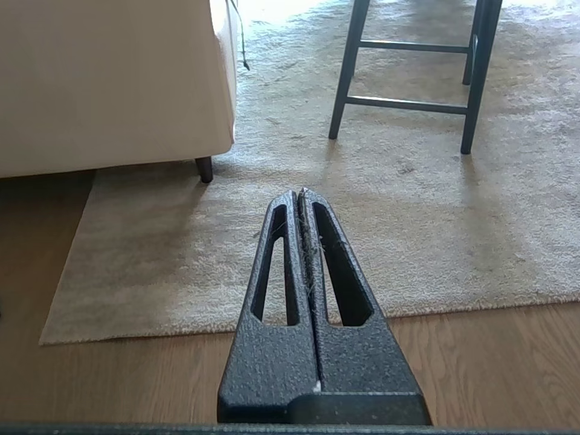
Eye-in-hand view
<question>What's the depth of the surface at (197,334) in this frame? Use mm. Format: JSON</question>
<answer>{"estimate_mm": 798}</answer>
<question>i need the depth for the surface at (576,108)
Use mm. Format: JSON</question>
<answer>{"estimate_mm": 1228}</answer>
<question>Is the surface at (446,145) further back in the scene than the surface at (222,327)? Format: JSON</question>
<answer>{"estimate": true}</answer>
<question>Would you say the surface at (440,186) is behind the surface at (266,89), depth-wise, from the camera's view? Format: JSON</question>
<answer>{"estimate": false}</answer>
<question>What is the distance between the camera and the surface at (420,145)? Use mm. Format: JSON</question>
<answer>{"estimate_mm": 1145}</answer>
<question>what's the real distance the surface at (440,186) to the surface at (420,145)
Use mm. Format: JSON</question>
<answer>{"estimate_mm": 167}</answer>
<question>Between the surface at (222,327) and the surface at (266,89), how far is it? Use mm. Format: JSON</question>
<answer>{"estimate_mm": 888}</answer>
